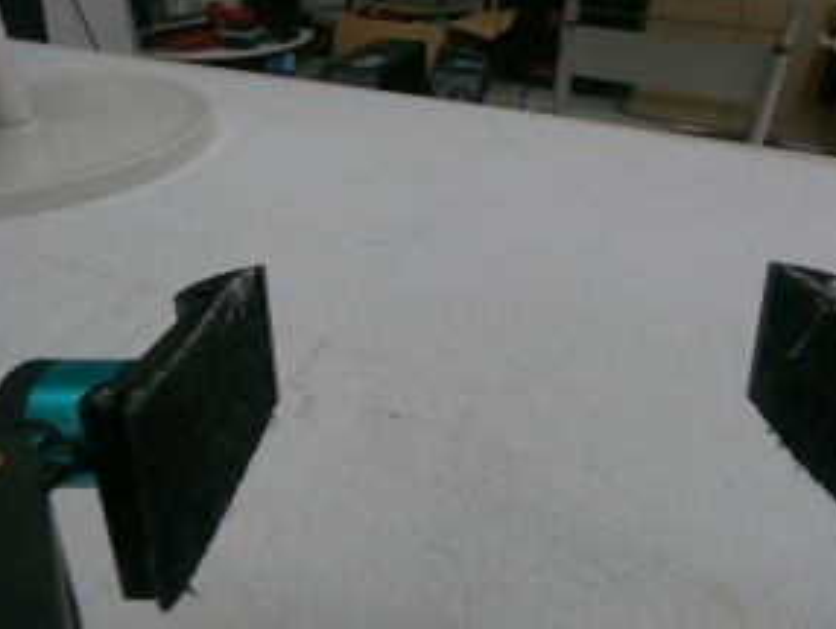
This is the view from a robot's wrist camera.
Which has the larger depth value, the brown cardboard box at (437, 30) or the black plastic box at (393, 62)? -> That's the brown cardboard box.
